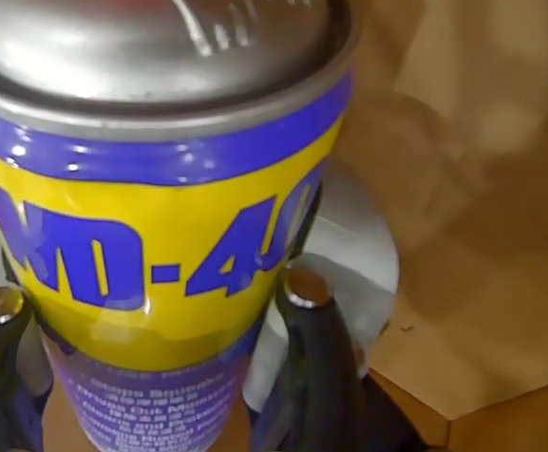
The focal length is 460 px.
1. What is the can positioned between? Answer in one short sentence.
The can is between the two dark fingers of the gripper.
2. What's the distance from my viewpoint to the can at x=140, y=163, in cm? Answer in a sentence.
The range from the camera to the can at x=140, y=163 is 5.5 centimeters.
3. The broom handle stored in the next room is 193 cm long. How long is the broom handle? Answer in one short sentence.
The broom handle is 193 cm long.
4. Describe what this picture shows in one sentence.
A close-up of a blue and yellow WD-40 can with a silver top, with dark gripper fingers around it and brown paper-like material in the background.
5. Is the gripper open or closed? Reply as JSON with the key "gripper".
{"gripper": "open"}
